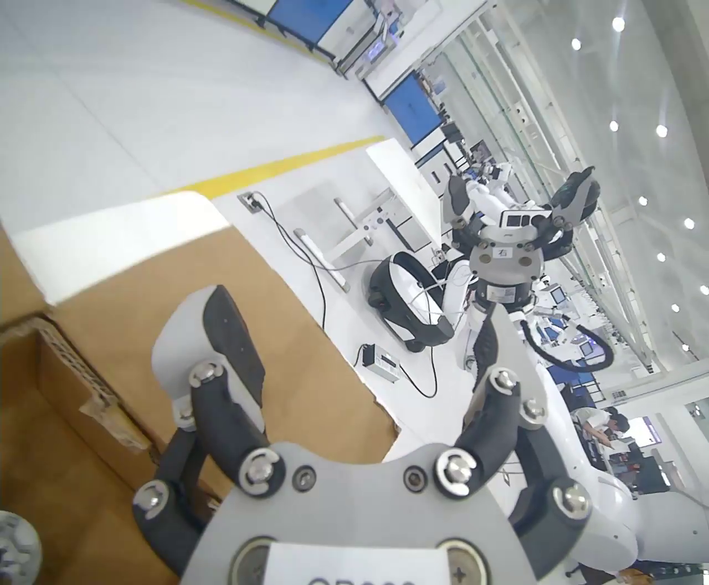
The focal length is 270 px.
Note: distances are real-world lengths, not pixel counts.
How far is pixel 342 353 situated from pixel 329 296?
33.5cm

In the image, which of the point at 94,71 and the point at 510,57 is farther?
the point at 510,57

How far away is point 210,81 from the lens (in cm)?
165.4

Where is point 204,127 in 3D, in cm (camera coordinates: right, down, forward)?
(-87.7, -91.7, 141.5)

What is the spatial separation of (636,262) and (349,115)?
21.518 ft

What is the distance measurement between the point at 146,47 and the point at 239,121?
0.585m

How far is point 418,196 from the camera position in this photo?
1.534m

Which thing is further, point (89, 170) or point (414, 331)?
point (414, 331)

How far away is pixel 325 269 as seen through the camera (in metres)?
1.602

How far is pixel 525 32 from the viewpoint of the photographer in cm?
539.4

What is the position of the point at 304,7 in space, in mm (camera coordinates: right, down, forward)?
(-711, -3500, 3007)

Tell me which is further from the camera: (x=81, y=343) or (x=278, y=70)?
(x=278, y=70)

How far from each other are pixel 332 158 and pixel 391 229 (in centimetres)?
95.4

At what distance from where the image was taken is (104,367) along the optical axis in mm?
137

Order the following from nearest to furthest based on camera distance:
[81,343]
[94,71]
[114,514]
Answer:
[81,343], [114,514], [94,71]

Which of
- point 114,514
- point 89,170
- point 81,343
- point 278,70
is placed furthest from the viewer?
point 278,70

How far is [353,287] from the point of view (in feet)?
5.785

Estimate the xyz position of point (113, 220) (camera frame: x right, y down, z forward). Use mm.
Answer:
(-314, -90, 316)

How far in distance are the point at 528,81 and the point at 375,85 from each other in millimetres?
3547

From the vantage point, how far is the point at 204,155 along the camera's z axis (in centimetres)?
131.6

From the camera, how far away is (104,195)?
0.858m

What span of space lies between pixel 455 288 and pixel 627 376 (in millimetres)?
6317

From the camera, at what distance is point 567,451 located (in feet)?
1.032
